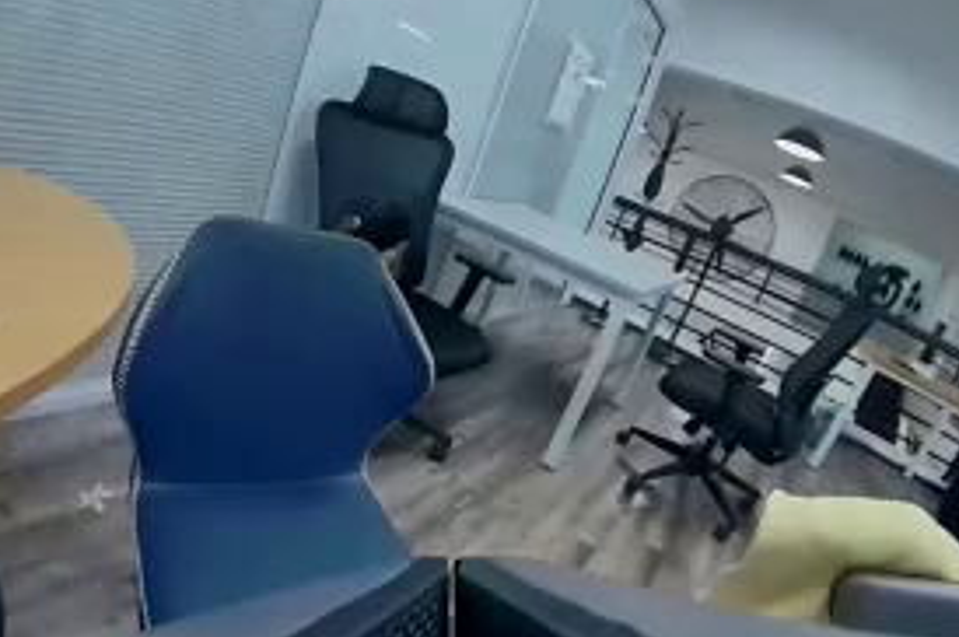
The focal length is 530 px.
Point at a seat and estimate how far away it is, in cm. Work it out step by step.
Pixel: (271, 355)
Edge pixels: (127, 429), (419, 396)
Span in pixels = √((419 - 127)² + (429 - 396)²) = 294 px
Actual span ≈ 42.6 cm
Depth = focal length × actual span / span in pixels = 530 × 42.6 / 294 = 76.8 cm
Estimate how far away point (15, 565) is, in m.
0.819
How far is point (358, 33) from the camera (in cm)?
151.2
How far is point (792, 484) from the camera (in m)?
2.312
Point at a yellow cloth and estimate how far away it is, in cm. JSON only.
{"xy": [813, 540], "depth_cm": 15.9}
